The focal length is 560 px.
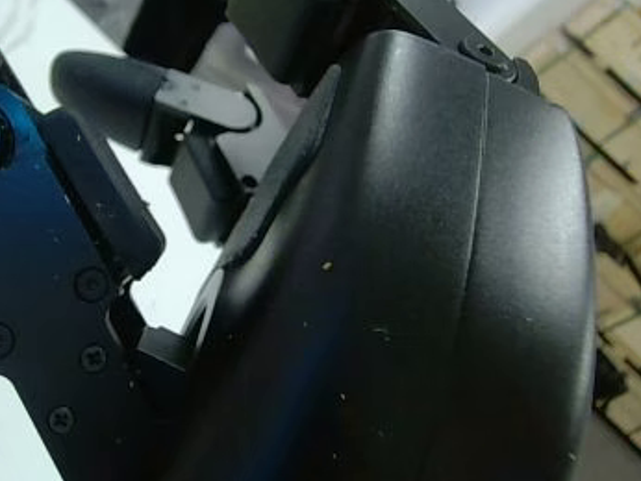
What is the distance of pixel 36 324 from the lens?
66 millimetres

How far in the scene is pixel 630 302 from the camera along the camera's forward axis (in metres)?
2.291

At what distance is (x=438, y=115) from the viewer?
7.3 cm

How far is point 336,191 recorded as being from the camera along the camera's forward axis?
0.207ft

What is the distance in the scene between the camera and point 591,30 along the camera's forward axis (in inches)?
86.24

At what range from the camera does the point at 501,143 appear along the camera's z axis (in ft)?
0.247

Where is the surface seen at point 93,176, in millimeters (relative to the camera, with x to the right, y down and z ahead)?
(-30, -8, 69)

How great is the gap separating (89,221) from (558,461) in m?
0.057

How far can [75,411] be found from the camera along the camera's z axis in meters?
0.067

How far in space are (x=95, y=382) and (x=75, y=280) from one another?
1.3cm

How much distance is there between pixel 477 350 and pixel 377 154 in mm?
22

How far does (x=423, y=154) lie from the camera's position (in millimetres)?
68

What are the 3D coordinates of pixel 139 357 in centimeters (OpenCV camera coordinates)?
(-2.3, 1.5, 7.0)

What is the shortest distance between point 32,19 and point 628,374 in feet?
7.921

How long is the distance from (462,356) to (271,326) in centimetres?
1.8

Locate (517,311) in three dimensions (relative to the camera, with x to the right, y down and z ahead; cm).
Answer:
(1.9, 0.7, 6.3)

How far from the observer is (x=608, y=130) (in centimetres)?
226.0

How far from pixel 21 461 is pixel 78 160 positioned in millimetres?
234
